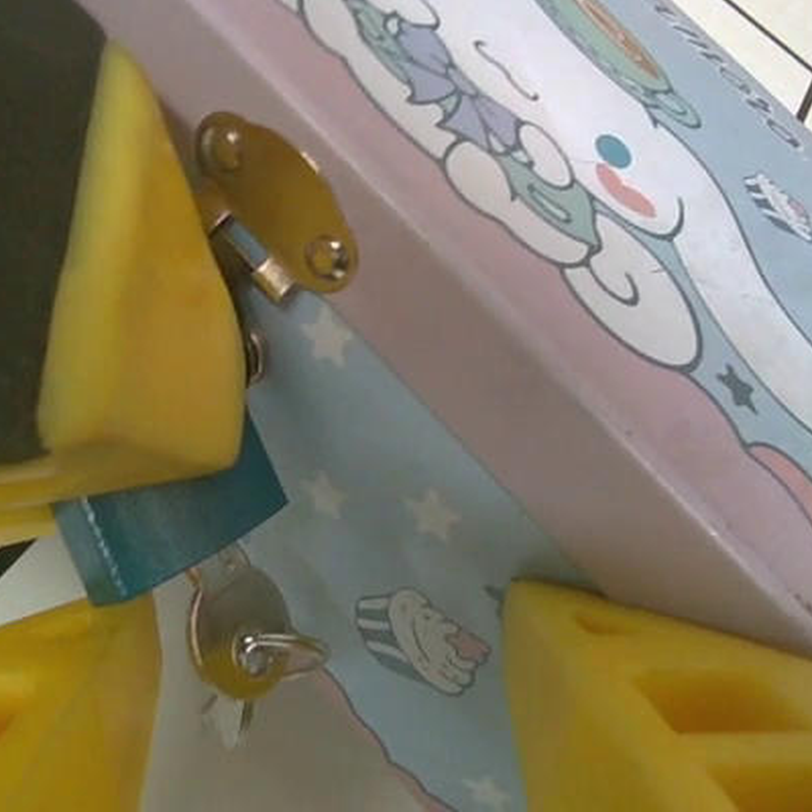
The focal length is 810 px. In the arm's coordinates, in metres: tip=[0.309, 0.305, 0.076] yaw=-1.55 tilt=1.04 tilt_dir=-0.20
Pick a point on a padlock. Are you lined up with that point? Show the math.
Padlock: pixel (174, 517)
Where the gripper would land, going straight down: (277, 659)
Gap right in the picture ≈ -0.022 m
Gap up in the picture ≈ 0.005 m
Picture right, in the arm's axes = (cos(yaw), sin(yaw)) = (cos(-1.55), sin(-1.55)) = (0.021, -1.000)
Picture up, in the arm's axes = (-sin(yaw), cos(yaw)) = (1.000, 0.021)
Move = gap right × picture right + gap up × picture up = -0.022 × (0.021, -1.000) + 0.005 × (1.000, 0.021) = (0.005, 0.022) m
Target = tip + move = (0.309, 0.305) + (0.005, 0.022) = (0.314, 0.327) m
Length of the move = √(0.005² + 0.022²) = 0.023 m
Lined up (within 0.02 m)? 0.023 ≥ 0.02, so no
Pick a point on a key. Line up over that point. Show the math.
Key: pixel (226, 619)
Where the gripper would land, going straight down: (277, 659)
Gap right in the picture ≈ -0.007 m
Gap up in the picture ≈ 0.005 m
Picture right, in the arm's axes = (cos(yaw), sin(yaw)) = (cos(-1.55), sin(-1.55)) = (0.021, -1.000)
Picture up, in the arm's axes = (-sin(yaw), cos(yaw)) = (1.000, 0.021)
Move = gap right × picture right + gap up × picture up = -0.007 × (0.021, -1.000) + 0.005 × (1.000, 0.021) = (0.005, 0.007) m
Target = tip + move = (0.309, 0.305) + (0.005, 0.007) = (0.314, 0.312) m
Length of the move = √(0.005² + 0.007²) = 0.009 m
Already lined up (within 0.02 m)? 0.009 < 0.02, so yes
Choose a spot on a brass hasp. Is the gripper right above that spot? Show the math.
Brass hasp: pixel (275, 226)
Where the gripper would land, going straight down: (277, 659)
Gap right in the picture ≈ -0.015 m
Gap up in the picture ≈ 0.034 m
Picture right, in the arm's axes = (cos(yaw), sin(yaw)) = (cos(-1.55), sin(-1.55)) = (0.021, -1.000)
Picture up, in the arm's axes = (-sin(yaw), cos(yaw)) = (1.000, 0.021)
Move = gap right × picture right + gap up × picture up = -0.015 × (0.021, -1.000) + 0.034 × (1.000, 0.021) = (0.034, 0.016) m
Target = tip + move = (0.309, 0.305) + (0.034, 0.016) = (0.343, 0.321) m
Length of the move = √(0.034² + 0.016²) = 0.038 m
Lined up (within 0.02 m)? 0.038 ≥ 0.02, so no
